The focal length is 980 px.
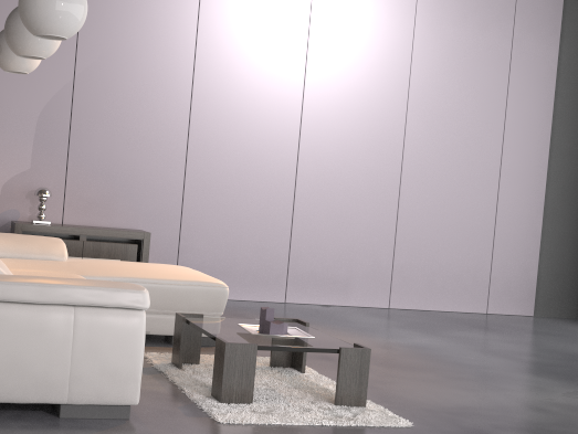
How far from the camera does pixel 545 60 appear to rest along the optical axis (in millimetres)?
9393

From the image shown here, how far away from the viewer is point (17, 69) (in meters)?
5.82

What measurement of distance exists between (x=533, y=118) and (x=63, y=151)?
4.39 meters

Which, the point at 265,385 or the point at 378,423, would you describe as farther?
the point at 265,385

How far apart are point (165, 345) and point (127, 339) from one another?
1964mm

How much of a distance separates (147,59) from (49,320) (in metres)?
4.67

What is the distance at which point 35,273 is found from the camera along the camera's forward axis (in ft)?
17.3

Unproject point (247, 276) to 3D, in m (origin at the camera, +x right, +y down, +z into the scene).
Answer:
(-0.37, 0.52, 8.47)

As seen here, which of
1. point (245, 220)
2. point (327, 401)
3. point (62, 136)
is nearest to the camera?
point (327, 401)

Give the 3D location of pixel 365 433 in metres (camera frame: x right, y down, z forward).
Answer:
(0.31, 0.89, 4.09)

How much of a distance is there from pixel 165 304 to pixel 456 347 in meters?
2.25

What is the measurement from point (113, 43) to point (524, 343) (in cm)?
399

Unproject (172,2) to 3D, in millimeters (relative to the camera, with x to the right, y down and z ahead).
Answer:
(-968, -1789, 8108)

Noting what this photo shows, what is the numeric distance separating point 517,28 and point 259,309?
3.67 m

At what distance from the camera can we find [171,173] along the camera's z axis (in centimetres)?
818

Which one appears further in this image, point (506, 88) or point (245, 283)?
point (506, 88)

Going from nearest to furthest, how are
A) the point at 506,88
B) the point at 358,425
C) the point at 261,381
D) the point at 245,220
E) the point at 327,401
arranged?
the point at 358,425 → the point at 327,401 → the point at 261,381 → the point at 245,220 → the point at 506,88

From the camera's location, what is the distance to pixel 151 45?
26.5 ft

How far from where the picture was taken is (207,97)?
27.1 ft

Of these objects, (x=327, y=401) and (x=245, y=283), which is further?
(x=245, y=283)

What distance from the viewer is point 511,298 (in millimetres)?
9395

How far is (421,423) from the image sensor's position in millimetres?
4386

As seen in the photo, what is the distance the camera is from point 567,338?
26.4 feet
